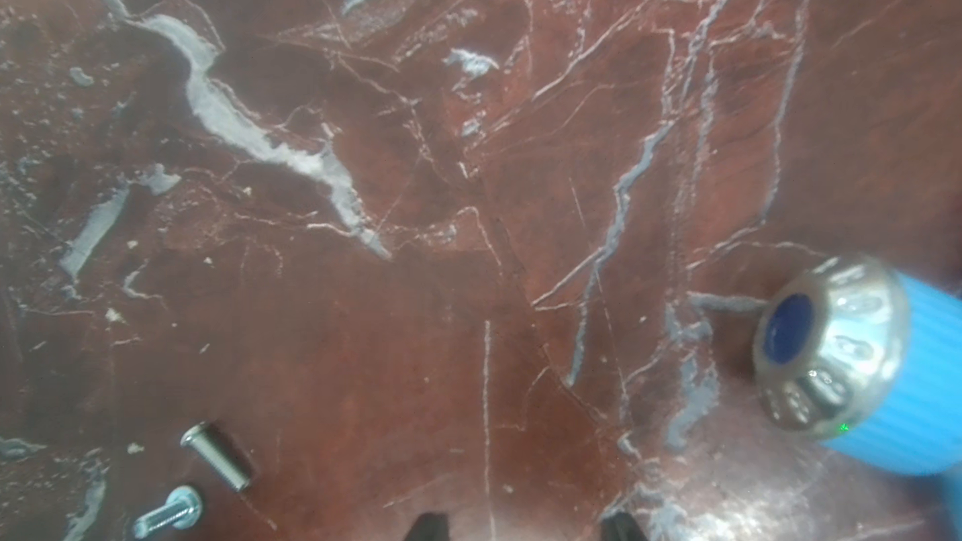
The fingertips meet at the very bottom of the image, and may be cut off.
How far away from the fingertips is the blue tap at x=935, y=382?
8.2 cm.
